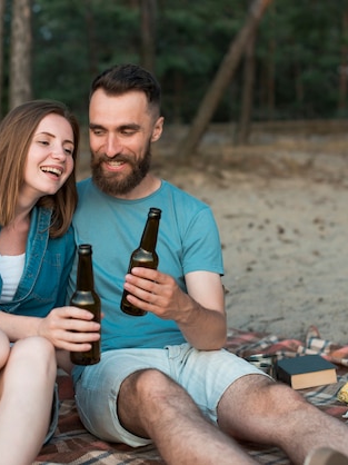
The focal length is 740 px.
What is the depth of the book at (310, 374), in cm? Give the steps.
Edges: (276, 377), (335, 366)
Physical span ≈ 26.8 cm
Span in pixels = √((335 − 276)² + (377 − 366)²) = 60 px
Distance from the camera = focal length × physical span / span in pixels = 740 × 26.8 / 60 = 330.5 cm
